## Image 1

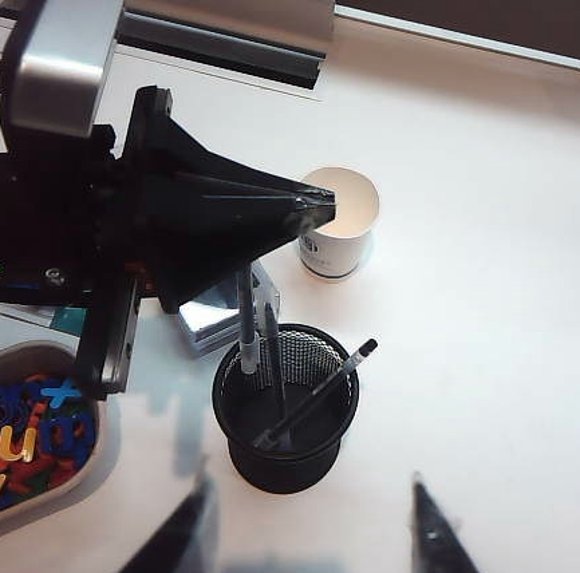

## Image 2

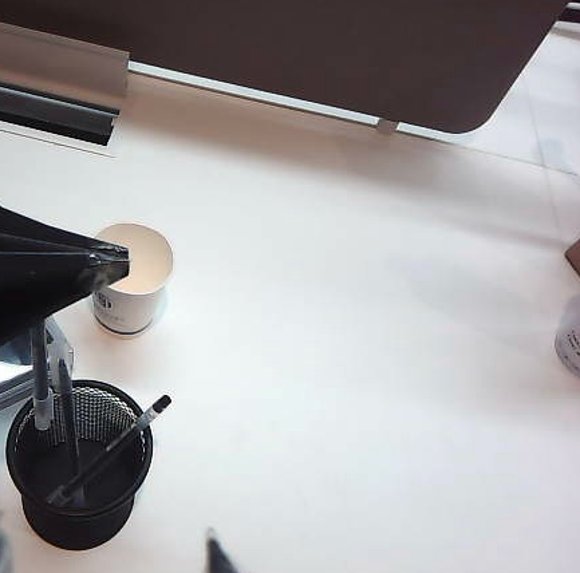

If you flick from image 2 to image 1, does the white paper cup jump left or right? Right.
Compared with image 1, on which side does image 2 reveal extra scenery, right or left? Right.
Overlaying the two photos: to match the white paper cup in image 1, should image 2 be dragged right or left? Right.
